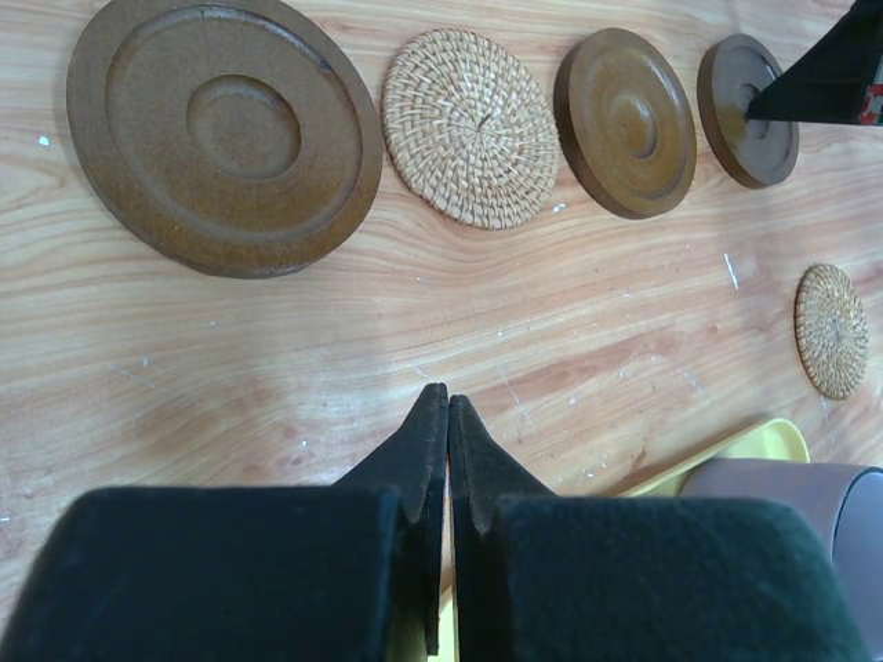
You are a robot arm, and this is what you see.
Ignore everything else; how wide is the round woven tan rattan coaster at (471, 134) (m)? Answer in JSON.
Answer: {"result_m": 0.097}
Depth to the dark brown coaster at (755, 151), please. I need it in m. Answer in JSON.
Answer: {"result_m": 0.377}
Which is closer to where the photo was taken from, the matte brown ringed coaster at (225, 127) or the round woven tan rattan coaster at (471, 134)? Answer in JSON.
Answer: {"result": "matte brown ringed coaster"}
